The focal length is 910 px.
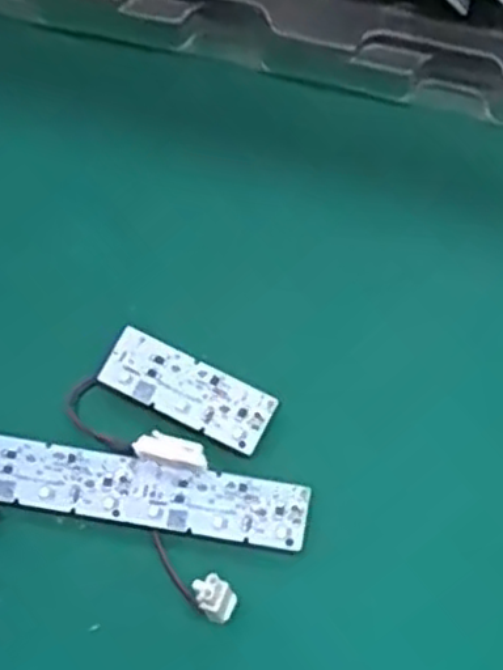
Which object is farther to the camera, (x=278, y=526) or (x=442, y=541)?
(x=442, y=541)

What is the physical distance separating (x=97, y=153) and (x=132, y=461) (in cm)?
17.1

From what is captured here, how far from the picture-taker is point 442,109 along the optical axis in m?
0.398

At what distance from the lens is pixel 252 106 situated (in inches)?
16.27

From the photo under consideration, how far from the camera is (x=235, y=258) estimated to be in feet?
1.494

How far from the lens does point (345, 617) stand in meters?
0.448

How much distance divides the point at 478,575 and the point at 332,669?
9.0 centimetres

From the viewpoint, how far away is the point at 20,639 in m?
0.382

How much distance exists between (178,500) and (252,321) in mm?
155

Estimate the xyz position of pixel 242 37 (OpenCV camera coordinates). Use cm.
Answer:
(-0.3, -12.1, 39.5)

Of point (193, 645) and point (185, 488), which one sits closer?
point (185, 488)

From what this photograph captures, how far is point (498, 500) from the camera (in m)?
0.447

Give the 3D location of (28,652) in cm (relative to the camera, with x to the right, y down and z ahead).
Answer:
(-9.9, 14.0, 38.7)

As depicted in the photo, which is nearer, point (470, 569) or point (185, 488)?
point (185, 488)

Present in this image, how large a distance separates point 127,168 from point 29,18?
7.5cm

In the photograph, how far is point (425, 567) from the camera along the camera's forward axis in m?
0.452

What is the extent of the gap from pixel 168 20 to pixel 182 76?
0.024 meters

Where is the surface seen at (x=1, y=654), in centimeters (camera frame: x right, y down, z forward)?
(-10.9, 14.0, 38.4)

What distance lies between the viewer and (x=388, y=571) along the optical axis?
44.6cm

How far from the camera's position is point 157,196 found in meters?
0.446

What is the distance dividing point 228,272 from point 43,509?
169mm
